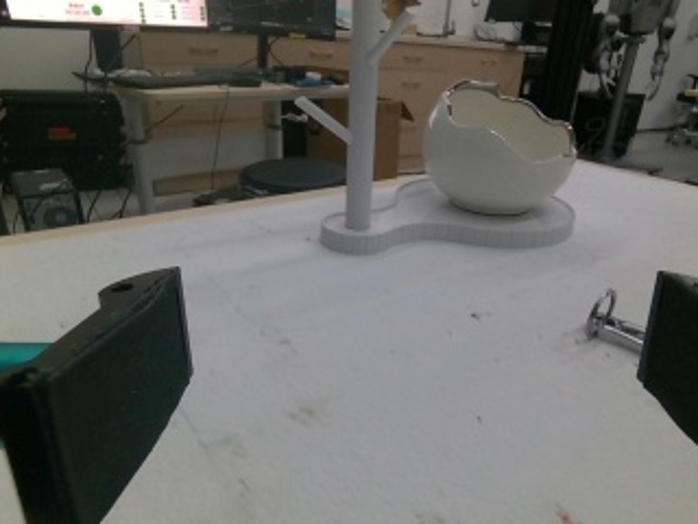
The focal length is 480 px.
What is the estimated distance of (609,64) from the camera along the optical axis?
315.7 cm

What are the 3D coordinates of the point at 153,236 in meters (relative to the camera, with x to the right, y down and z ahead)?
(-0.151, -0.019, 0.373)

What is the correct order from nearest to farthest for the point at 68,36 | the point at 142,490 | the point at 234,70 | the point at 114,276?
the point at 142,490, the point at 114,276, the point at 234,70, the point at 68,36

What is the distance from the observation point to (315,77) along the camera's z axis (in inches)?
65.32

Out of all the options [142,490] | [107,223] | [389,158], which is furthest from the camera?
[389,158]

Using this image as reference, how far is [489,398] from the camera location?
216 mm

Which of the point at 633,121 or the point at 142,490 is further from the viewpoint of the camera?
the point at 633,121

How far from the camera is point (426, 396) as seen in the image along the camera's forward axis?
0.710ft

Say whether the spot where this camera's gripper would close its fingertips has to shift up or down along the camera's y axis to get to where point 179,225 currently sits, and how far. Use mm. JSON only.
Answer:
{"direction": "up", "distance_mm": 37}

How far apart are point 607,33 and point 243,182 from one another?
9.069ft

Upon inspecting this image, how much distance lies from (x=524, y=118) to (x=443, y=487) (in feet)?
1.265

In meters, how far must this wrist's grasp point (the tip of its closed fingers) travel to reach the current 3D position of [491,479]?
0.104

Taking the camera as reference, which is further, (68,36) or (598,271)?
(68,36)

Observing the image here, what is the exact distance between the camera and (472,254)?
367mm

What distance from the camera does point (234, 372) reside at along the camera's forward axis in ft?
0.745

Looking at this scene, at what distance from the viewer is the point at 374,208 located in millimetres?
416

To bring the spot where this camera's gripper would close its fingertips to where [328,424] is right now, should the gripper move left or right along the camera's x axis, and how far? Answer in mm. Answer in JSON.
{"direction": "left", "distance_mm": 22}

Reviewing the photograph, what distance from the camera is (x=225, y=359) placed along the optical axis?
236 millimetres

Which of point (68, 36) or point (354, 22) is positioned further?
point (68, 36)

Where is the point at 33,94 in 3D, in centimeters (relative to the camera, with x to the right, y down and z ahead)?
(-134.7, -71.4, 206.2)

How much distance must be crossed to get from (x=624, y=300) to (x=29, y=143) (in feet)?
7.985

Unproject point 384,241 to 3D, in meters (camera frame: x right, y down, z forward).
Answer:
(0.028, -0.016, 0.366)

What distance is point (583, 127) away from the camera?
339.2cm

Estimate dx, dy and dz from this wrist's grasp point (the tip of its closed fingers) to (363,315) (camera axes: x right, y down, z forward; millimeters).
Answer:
(-5, 24, 165)

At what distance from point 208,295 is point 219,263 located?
48mm

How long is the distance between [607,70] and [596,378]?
12.017 ft
